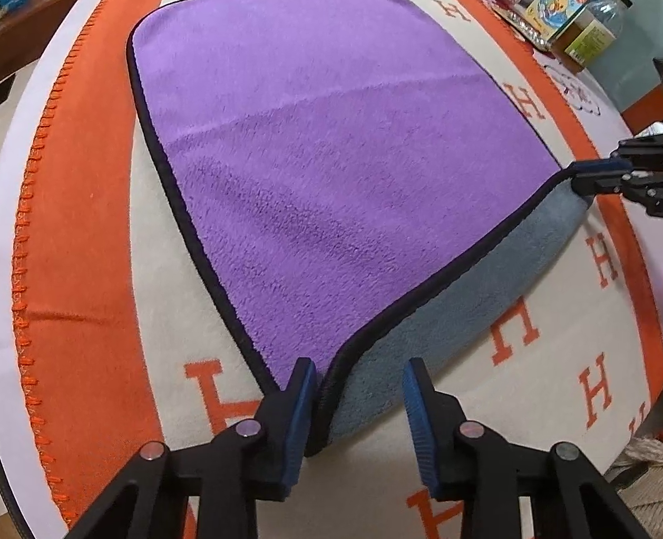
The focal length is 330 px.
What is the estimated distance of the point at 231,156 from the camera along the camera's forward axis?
154 millimetres

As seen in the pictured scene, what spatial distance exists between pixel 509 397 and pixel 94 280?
22.7 centimetres

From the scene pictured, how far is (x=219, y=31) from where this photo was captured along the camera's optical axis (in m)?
0.184

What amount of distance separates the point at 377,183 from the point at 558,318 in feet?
0.501

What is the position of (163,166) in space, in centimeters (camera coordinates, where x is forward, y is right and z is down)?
(14.4, -8.6, -5.3)

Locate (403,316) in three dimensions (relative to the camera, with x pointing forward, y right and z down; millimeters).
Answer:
(123, 28, 18)

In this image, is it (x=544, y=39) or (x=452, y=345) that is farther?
(x=544, y=39)

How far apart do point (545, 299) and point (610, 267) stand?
0.120m

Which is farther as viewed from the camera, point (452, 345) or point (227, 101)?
point (227, 101)

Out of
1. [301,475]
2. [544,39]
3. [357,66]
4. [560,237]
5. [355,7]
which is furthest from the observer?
[544,39]

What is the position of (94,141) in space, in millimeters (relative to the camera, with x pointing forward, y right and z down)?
(143, -142, -77)

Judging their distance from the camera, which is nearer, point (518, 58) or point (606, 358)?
point (606, 358)

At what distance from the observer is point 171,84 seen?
160 mm

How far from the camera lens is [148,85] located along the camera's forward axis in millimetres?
156

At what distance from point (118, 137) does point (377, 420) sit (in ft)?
0.675

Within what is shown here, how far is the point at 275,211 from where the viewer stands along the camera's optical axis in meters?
0.151

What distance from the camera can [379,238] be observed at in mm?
159

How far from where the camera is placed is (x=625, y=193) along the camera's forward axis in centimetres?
16.5

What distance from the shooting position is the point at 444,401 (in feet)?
0.267

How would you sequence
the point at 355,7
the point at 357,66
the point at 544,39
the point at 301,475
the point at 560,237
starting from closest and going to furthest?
the point at 301,475 < the point at 560,237 < the point at 357,66 < the point at 355,7 < the point at 544,39

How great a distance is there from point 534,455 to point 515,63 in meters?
0.418

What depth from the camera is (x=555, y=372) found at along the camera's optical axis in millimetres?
167

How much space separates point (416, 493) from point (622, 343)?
23.2cm
